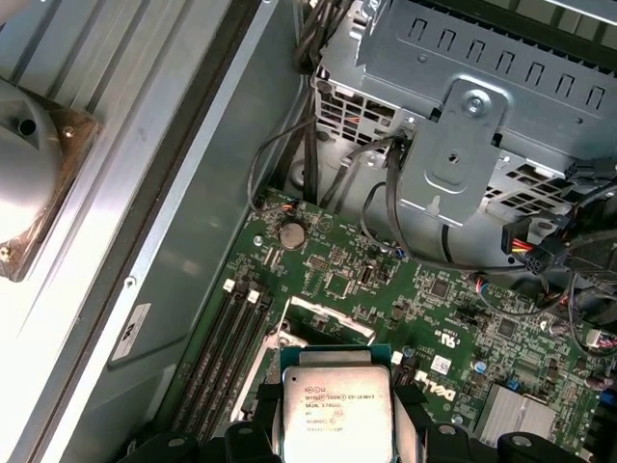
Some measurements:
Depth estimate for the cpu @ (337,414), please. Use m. The camera is 0.144 m from the cpu @ (337,414).
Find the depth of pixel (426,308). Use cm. It's roughly 29.7 cm from the lens.
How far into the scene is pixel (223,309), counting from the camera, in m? Around 0.301 m.
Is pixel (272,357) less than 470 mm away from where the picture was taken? Yes
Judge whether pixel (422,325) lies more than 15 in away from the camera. No
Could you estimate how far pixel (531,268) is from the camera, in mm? About 219 mm.
